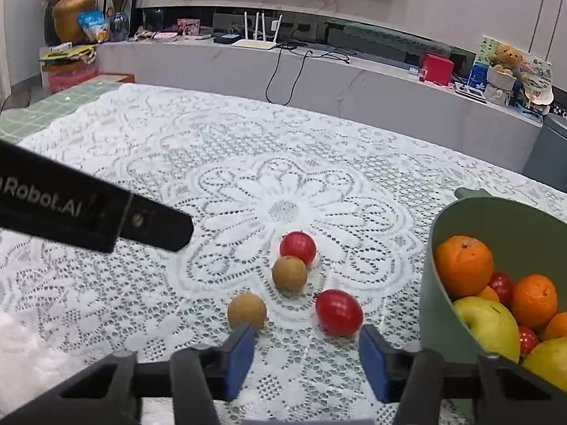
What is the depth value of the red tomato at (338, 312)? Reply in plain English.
The red tomato at (338, 312) sits about 9.2 inches away.
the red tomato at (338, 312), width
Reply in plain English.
Probably around 1.1 inches.
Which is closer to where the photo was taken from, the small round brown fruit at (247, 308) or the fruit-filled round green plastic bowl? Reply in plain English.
The small round brown fruit is closer to the camera.
